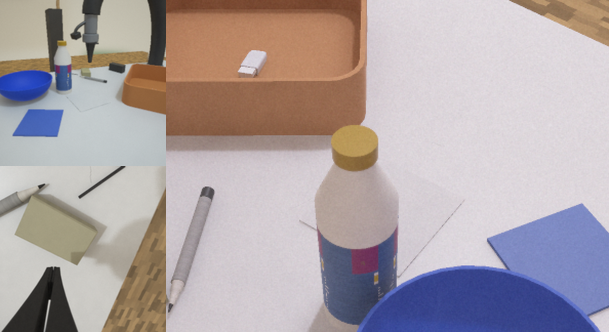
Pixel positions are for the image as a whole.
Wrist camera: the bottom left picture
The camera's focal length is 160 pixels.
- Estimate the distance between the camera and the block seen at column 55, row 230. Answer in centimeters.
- About 14.8 centimeters.
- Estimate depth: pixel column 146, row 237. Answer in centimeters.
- About 120.9 centimeters.
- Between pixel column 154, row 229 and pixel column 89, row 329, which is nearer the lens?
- Pixel column 89, row 329.
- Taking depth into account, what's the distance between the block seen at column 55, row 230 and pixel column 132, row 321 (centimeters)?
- About 158.1 centimeters.
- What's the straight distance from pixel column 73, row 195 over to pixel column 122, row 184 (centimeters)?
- About 5.0 centimeters.
